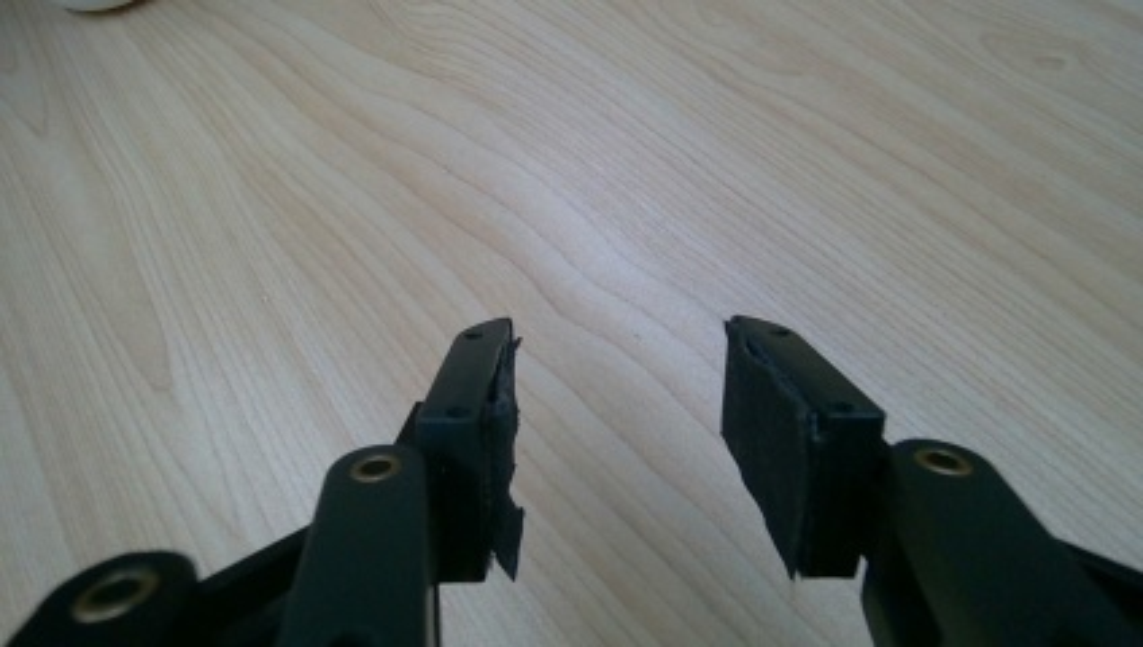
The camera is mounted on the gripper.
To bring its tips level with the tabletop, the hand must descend 2 inches.
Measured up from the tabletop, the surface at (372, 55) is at 0 inches.
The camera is 6 inches above the tabletop.
